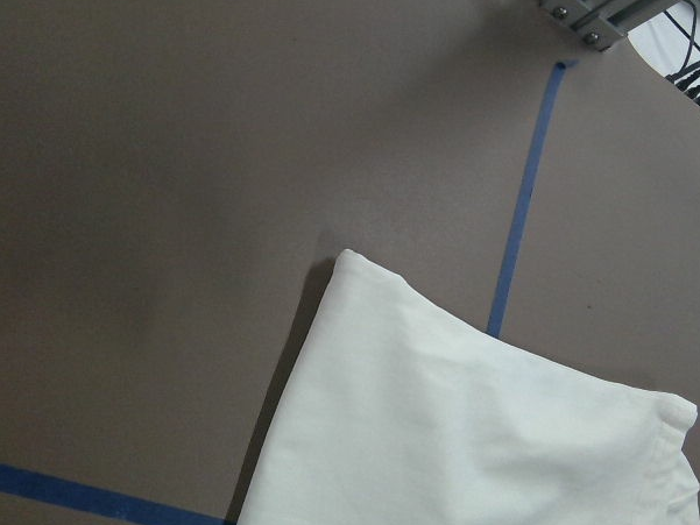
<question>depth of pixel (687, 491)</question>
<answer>37.8cm.</answer>
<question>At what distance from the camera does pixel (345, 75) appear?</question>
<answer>31.0cm.</answer>
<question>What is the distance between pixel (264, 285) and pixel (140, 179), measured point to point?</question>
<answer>7.6cm.</answer>
